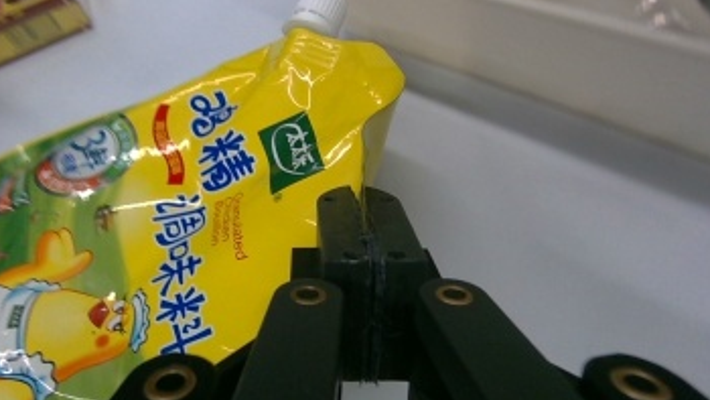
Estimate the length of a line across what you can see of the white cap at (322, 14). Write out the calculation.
Physical size ≈ 1.9 cm
Edge pixels: (297, 6), (341, 20)
Size in the image = √((341 - 297)² + (20 - 6)²) = 46 px
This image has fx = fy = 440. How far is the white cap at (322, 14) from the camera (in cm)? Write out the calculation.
Distance = focal length × physical size / size in the image = 440 × 1.9 / 46 = 18.2 cm
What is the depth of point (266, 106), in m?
0.161
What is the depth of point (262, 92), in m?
0.164
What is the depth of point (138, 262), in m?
0.146
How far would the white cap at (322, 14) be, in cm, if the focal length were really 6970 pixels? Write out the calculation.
Distance = focal length × physical size / size in the image = 6970 × 1.9 / 46 = 287.9 cm
